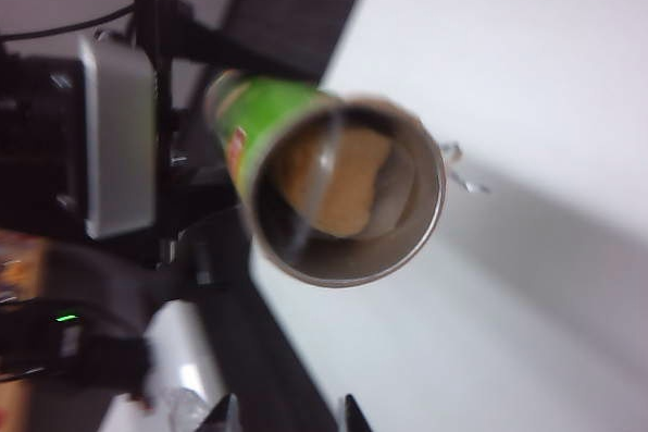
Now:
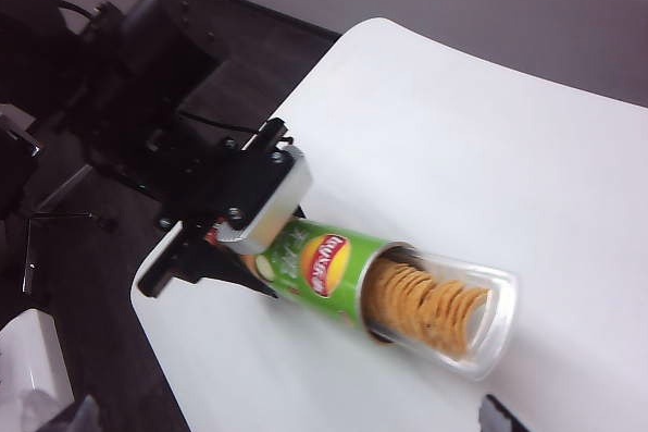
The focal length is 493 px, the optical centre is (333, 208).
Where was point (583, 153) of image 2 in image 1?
out of view
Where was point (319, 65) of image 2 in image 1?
out of view
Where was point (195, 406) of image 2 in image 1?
[317, 370]
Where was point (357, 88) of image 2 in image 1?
[416, 0]
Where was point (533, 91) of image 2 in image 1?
out of view
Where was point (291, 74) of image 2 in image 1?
hidden
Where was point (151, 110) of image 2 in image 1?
moved
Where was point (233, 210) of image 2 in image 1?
moved
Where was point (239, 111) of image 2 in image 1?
hidden
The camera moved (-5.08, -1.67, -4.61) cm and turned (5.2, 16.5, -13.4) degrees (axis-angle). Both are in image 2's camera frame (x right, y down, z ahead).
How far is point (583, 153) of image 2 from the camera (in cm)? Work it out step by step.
Match in image 1: out of view, so can't triangulate
Estimated depth ≈ 38.9 cm
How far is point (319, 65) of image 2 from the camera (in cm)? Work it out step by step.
Match in image 1: out of view, so can't triangulate
Estimated depth ≈ 64.8 cm
